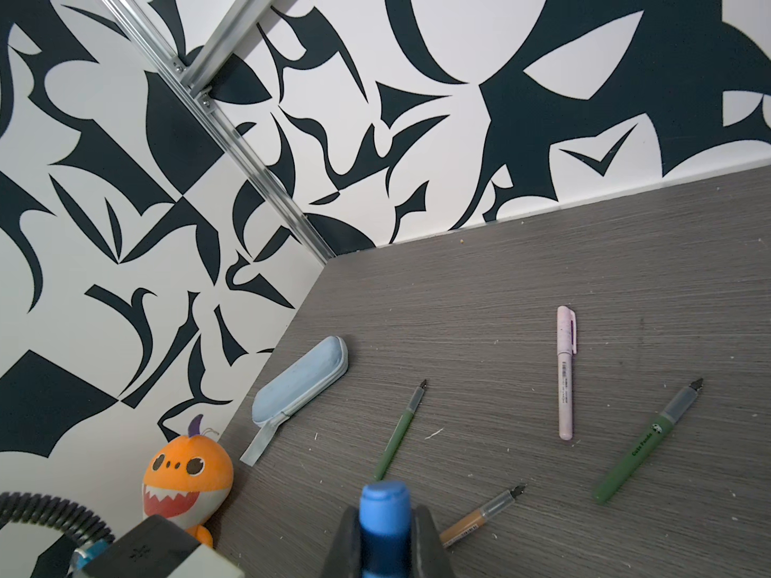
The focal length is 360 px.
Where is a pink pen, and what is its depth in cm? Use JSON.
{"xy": [566, 374], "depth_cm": 33.9}
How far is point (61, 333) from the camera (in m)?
0.533
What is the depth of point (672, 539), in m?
0.238
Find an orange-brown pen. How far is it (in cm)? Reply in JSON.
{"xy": [483, 514], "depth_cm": 30.9}
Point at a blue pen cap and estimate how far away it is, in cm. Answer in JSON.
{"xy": [384, 502], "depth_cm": 8.5}
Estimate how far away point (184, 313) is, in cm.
65.9
